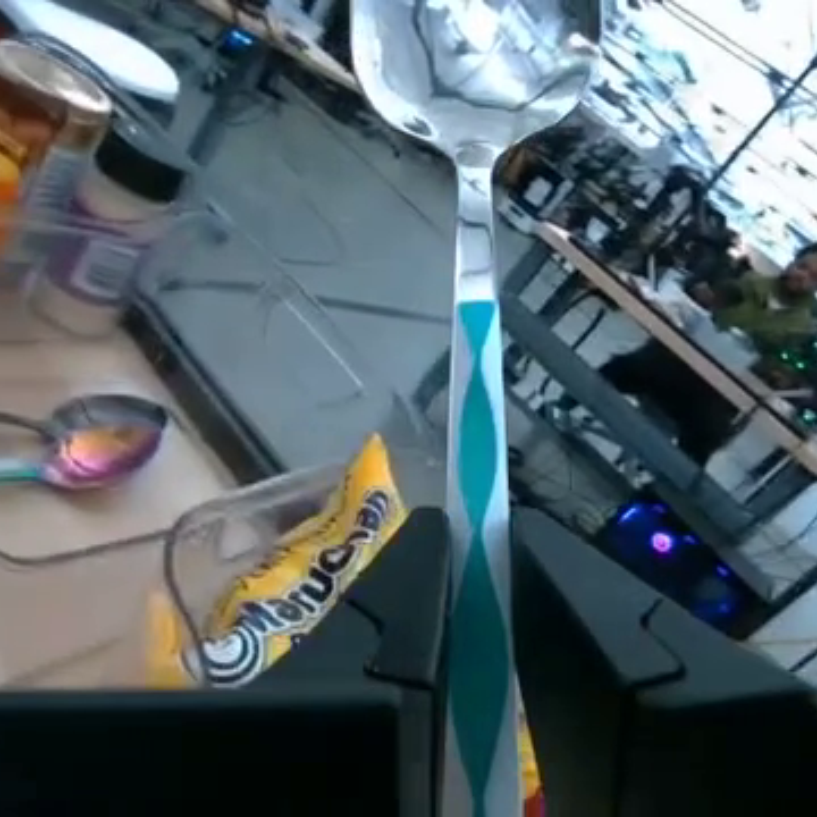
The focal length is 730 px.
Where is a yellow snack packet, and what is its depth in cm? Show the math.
Position in the image: (280, 600)
Edges: (149, 676), (399, 495)
Size in the image = √((399 − 149)² + (676 − 495)²) = 309 px
True size ≈ 9.9 cm
Distance from the camera = focal length × true size / size in the image = 730 × 9.9 / 309 = 23.4 cm
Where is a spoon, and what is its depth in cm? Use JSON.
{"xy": [498, 76], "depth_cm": 16.4}
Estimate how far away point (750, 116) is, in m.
3.51
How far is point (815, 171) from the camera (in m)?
3.28
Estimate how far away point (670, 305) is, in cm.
257.3
